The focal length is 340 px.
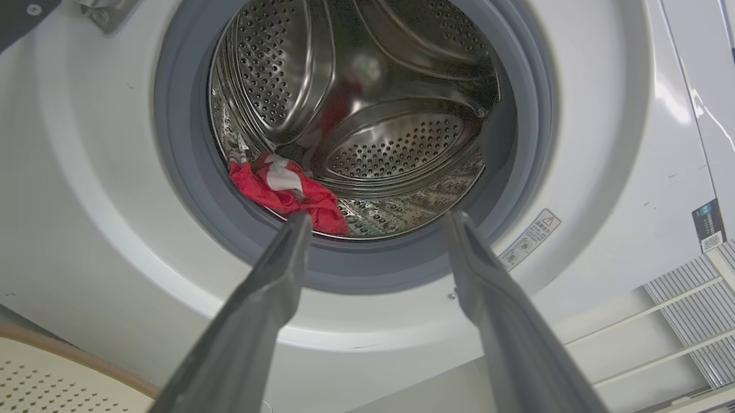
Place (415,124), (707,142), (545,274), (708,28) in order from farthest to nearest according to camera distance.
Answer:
(415,124) → (545,274) → (707,142) → (708,28)

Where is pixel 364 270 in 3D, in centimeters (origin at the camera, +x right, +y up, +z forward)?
(-0.3, -7.4, 39.8)

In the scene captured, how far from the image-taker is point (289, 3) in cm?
58.1

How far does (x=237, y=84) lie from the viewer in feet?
2.125

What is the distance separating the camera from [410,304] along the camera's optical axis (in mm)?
411

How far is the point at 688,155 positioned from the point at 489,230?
183 millimetres

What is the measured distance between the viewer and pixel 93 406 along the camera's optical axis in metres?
0.389

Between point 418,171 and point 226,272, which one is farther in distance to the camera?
point 418,171

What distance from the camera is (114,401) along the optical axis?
1.271ft

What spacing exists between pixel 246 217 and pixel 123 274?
0.453 ft

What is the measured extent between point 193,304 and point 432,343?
0.281 m

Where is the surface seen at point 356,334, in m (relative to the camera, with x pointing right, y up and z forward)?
(-0.014, -0.161, 0.432)

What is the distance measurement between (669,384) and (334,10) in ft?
9.044

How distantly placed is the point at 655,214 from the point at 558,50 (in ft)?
0.620

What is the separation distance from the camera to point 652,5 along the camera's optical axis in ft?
0.718

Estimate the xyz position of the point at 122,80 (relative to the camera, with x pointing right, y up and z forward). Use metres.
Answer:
(-0.199, 0.103, 0.281)

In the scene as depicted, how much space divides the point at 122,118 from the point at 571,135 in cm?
38.9

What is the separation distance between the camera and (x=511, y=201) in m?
0.324

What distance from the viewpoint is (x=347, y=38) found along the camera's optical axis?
0.598 m

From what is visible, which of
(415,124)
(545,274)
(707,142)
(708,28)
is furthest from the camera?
(415,124)

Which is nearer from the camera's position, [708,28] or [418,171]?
[708,28]

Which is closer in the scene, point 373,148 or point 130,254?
point 130,254

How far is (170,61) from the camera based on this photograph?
0.271m
